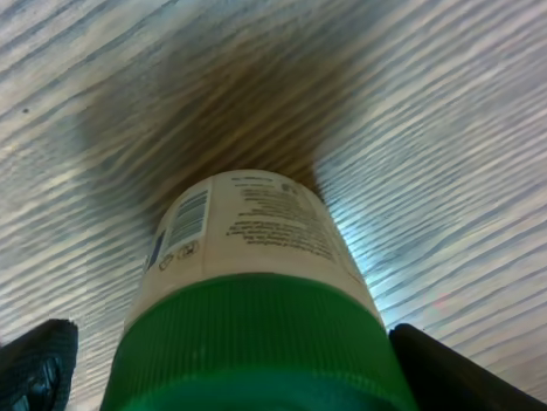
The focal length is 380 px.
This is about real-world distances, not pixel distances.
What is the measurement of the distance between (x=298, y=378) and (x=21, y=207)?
0.122m

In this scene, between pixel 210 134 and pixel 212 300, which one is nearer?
pixel 212 300

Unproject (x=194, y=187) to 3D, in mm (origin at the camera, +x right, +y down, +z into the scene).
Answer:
(-27, -6, 127)

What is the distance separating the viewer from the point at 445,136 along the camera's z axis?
0.135m

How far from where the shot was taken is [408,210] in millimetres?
147

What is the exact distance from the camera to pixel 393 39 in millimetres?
119

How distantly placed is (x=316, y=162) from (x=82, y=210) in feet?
0.284

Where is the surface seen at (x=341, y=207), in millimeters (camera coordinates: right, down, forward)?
(25, 1, 144)

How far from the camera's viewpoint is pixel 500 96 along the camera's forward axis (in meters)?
0.131

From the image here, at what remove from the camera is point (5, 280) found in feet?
0.469

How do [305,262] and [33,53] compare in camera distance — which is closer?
[305,262]

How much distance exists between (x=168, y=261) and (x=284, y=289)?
3.0 cm

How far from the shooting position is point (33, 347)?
0.073 meters

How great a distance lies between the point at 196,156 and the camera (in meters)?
0.129

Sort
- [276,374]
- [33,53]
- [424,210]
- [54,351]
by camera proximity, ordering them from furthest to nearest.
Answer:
[424,210], [33,53], [54,351], [276,374]

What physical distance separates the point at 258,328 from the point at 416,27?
0.337ft

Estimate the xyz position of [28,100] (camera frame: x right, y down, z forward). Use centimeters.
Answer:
(-7.9, -3.4, 11.4)

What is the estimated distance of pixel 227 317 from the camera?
0.067 m

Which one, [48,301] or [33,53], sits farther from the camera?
[48,301]

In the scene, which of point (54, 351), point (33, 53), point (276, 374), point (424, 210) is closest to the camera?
point (276, 374)

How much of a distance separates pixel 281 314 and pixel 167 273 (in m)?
0.029

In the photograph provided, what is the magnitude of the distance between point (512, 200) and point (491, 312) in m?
0.054

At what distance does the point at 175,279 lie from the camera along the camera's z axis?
8.0cm
